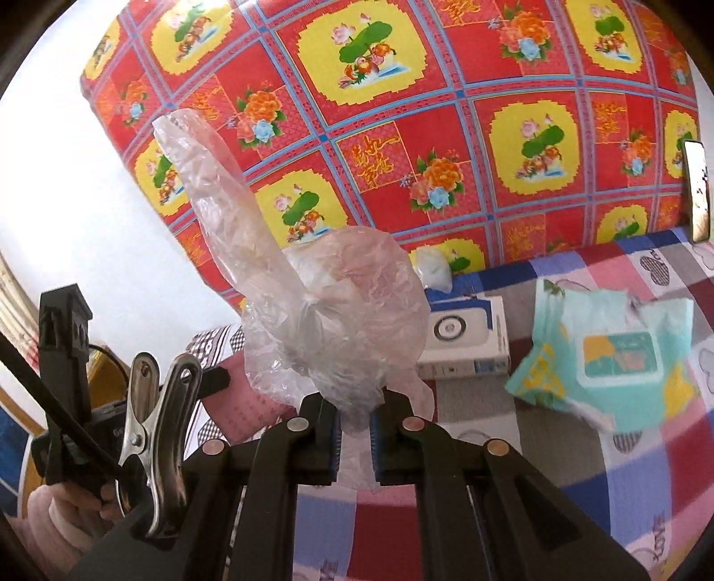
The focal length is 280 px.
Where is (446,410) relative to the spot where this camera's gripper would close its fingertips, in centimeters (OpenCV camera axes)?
(8.1, 6.7, 10.4)

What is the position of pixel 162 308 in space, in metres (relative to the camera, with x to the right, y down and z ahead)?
(-0.444, 0.019, 0.513)

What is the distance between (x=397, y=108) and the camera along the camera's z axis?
218mm

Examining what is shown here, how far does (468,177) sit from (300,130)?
184 millimetres

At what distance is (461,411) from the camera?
0.225 metres

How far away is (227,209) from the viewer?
8.7cm

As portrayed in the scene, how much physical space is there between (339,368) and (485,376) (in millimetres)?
198

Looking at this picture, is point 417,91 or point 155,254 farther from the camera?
point 155,254

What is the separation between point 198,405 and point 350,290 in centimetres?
41.9

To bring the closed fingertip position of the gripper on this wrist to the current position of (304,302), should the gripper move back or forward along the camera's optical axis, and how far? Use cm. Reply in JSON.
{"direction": "back", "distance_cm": 3.5}

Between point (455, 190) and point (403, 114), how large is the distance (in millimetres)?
101

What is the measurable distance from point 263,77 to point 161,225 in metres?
0.286

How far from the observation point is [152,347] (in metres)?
0.688

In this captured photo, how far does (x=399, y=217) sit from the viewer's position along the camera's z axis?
0.306 meters

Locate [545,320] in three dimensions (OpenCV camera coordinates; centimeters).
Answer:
(16.1, 1.8, 19.6)

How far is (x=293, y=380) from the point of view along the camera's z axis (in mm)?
120

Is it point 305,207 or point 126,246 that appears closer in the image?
point 305,207

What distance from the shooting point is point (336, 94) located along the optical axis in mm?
213

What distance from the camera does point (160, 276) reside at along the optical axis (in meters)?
0.437

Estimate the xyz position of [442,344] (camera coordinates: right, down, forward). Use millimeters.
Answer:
(80, 42, 251)

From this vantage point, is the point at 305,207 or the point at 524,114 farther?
the point at 305,207

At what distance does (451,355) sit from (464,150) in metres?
0.205

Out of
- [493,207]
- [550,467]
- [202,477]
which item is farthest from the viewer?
[493,207]

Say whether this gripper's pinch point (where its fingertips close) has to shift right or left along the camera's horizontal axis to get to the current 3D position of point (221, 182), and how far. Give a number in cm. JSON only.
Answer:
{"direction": "left", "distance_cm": 5.1}

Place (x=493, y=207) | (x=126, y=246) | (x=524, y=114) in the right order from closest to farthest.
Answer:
(x=524, y=114), (x=493, y=207), (x=126, y=246)

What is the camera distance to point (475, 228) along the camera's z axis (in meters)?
0.299

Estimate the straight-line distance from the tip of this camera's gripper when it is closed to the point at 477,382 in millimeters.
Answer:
162
